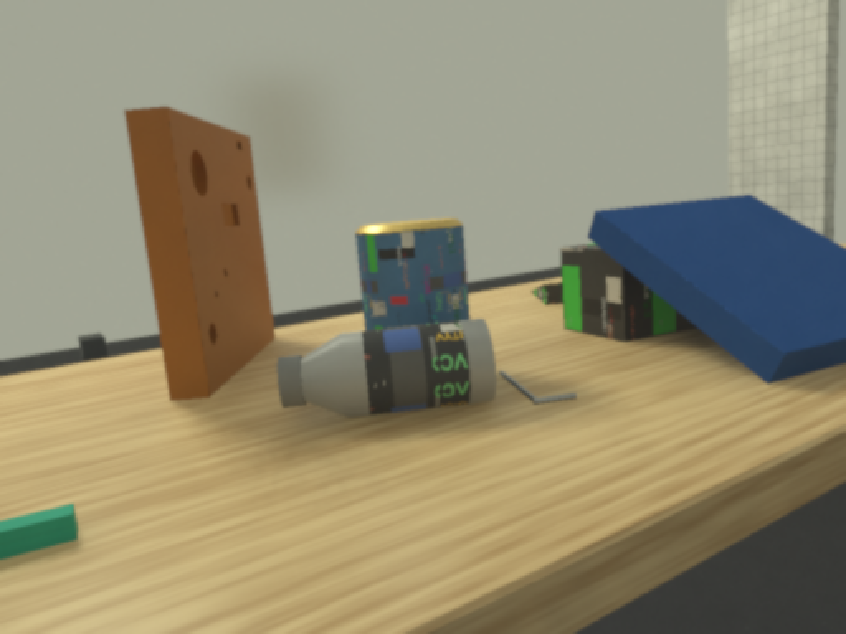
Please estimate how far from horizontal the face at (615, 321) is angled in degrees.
90 degrees
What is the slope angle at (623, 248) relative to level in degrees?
90 degrees
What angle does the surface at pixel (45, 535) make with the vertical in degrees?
0 degrees
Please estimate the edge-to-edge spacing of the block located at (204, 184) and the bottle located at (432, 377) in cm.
8.8 centimeters
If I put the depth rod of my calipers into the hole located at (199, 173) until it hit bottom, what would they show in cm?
0.8 centimeters
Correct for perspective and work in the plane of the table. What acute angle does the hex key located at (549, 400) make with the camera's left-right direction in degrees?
80 degrees
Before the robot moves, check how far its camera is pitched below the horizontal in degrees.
10 degrees
